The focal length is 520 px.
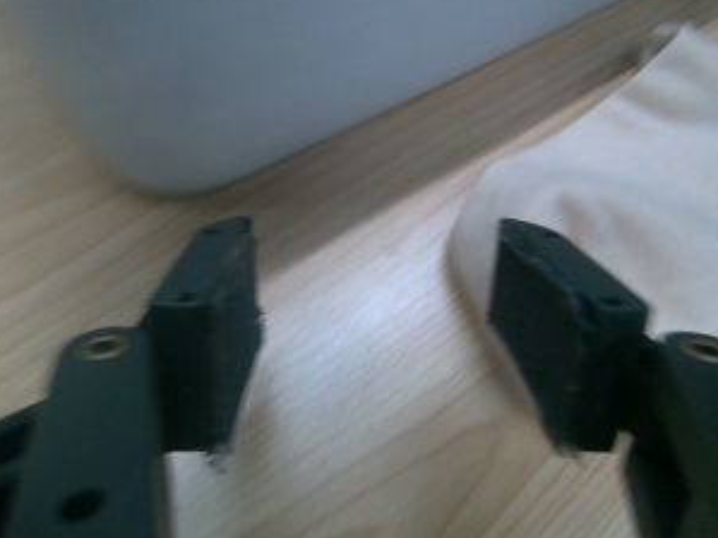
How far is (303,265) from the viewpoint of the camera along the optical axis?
0.474 ft

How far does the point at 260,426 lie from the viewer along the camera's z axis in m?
0.122

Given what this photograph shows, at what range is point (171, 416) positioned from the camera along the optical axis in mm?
79

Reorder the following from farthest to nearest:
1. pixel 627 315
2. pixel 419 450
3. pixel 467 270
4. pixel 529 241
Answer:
pixel 467 270 > pixel 419 450 > pixel 529 241 > pixel 627 315

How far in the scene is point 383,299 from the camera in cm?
14.2

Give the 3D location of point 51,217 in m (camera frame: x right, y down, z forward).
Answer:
(-0.086, -0.015, 0.143)

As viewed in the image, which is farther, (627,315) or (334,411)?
(334,411)

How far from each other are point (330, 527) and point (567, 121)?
0.497 feet

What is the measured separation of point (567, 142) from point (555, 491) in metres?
0.111

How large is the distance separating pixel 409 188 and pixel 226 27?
7.4 centimetres

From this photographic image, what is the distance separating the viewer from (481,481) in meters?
0.121

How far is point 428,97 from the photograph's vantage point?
0.182 meters

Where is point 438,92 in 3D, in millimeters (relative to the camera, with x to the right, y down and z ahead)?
(28, -62, 184)

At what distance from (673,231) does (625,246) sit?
0.066ft

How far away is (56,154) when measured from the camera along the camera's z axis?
0.503 feet

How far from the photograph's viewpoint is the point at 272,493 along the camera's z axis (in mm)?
115

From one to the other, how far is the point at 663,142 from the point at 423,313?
0.350ft

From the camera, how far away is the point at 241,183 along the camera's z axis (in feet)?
0.512

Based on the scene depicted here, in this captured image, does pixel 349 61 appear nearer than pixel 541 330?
No

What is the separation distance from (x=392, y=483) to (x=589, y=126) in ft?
0.449

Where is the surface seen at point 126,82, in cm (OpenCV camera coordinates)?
(-5.0, -4.0, 11.0)

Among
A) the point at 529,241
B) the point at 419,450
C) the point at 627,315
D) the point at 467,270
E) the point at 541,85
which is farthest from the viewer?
the point at 541,85
